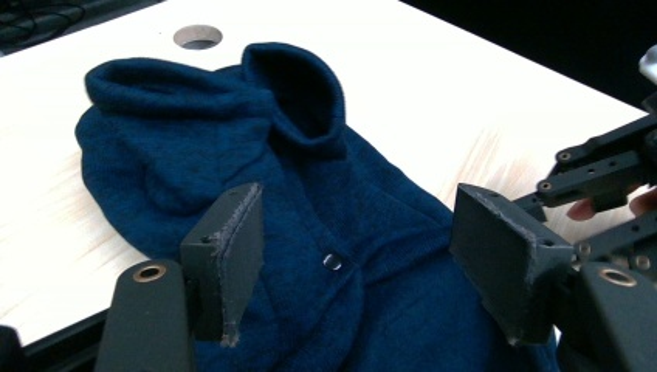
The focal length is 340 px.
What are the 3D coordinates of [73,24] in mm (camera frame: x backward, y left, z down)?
(-1468, 1122, -714)

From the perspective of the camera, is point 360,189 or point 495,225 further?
point 360,189

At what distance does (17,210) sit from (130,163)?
0.280 ft

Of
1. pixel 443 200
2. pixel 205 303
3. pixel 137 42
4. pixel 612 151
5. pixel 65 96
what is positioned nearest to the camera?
pixel 205 303

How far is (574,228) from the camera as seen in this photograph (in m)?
0.26

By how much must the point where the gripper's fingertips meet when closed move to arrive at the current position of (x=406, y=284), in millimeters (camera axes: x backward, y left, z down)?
(-87, -37, 51)

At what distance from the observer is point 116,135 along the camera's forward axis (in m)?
0.21

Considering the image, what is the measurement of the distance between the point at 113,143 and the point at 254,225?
17.0 cm

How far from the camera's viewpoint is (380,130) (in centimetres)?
29.6

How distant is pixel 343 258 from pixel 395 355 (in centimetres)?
6.0

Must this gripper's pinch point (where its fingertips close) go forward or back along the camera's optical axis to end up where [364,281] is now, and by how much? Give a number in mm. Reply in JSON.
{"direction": "forward", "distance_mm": 86}

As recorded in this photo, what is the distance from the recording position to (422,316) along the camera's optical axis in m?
0.19

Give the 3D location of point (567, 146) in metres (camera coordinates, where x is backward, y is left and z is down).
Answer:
(-0.313, -0.224, -0.037)

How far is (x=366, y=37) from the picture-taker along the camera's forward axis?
386 millimetres

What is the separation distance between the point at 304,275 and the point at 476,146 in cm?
20.1

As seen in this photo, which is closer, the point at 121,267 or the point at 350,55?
the point at 121,267

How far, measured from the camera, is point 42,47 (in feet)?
1.04

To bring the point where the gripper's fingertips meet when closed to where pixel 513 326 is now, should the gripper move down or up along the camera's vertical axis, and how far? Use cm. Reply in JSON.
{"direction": "down", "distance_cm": 2.4}

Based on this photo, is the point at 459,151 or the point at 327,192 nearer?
the point at 327,192

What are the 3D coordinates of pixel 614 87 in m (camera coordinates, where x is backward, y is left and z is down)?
(-1.030, -0.882, -0.305)

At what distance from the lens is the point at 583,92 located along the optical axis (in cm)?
36.9

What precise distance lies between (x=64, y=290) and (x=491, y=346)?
24.4cm

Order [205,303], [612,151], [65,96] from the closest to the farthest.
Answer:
[205,303], [612,151], [65,96]

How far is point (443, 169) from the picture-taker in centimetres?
27.8

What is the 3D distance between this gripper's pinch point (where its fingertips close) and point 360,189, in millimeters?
120

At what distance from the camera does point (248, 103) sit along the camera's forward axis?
22.7cm

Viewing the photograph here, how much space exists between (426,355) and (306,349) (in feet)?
0.21
